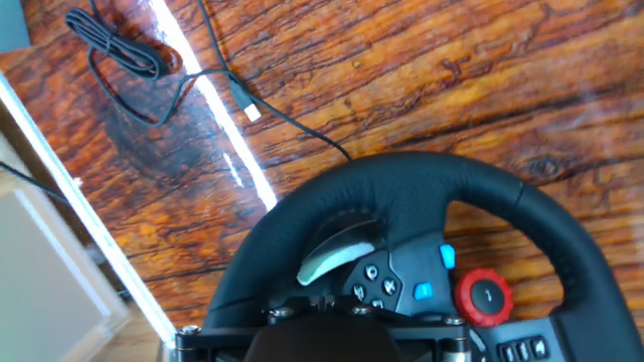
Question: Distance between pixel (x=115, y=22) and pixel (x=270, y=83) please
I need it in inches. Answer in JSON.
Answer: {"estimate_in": 6.4}

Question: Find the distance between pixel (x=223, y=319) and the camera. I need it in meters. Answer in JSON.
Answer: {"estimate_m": 0.249}

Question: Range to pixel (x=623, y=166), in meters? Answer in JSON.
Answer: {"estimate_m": 0.325}

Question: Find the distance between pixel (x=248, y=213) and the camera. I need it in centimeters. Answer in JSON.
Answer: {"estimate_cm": 47.0}

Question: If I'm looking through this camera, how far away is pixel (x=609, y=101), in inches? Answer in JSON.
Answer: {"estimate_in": 12.2}

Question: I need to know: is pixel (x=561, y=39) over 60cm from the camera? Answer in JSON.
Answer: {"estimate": false}

